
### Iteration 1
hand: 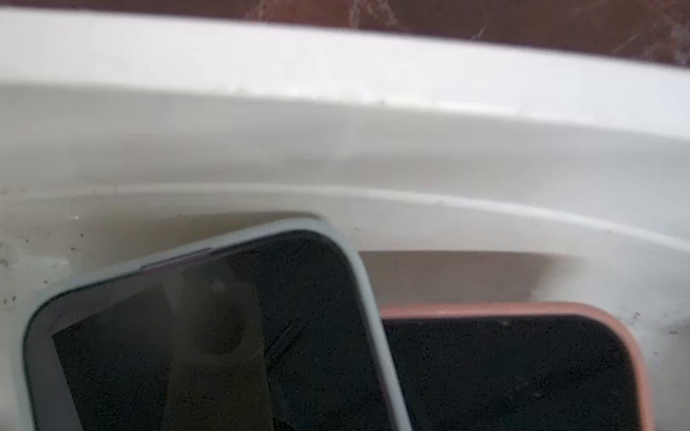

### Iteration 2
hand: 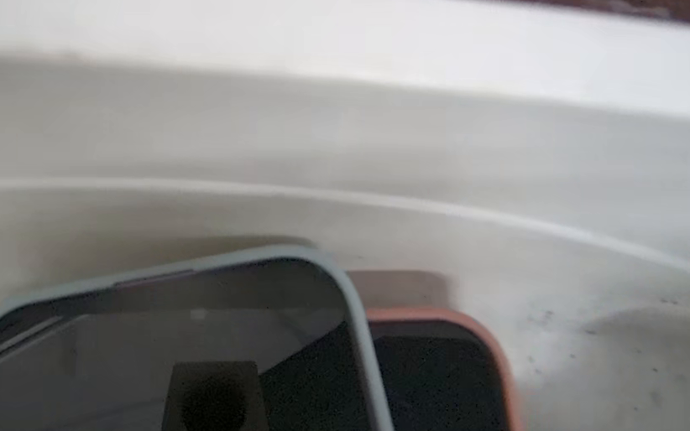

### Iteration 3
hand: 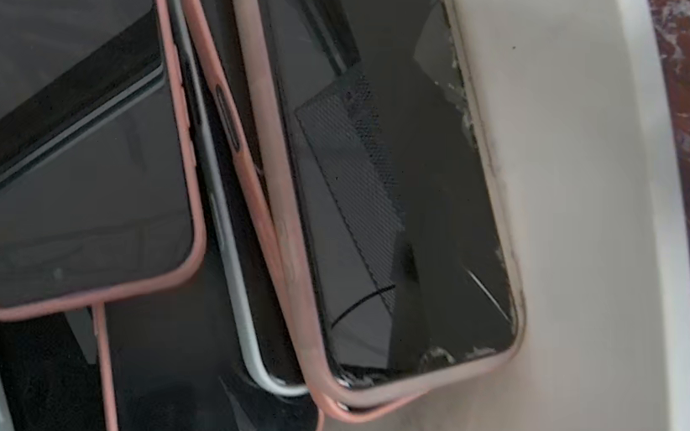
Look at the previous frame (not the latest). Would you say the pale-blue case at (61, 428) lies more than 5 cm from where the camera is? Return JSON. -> {"answer": true}
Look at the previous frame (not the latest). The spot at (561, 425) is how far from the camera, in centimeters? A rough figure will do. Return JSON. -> {"answer_cm": 15}
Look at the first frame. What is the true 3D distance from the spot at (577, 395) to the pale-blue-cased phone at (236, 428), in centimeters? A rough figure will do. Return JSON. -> {"answer_cm": 7}
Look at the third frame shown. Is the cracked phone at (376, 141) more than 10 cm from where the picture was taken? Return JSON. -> {"answer": true}
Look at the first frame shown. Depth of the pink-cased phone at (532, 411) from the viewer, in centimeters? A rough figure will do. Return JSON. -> {"answer_cm": 13}
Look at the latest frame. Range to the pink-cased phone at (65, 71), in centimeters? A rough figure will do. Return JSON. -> {"answer_cm": 16}
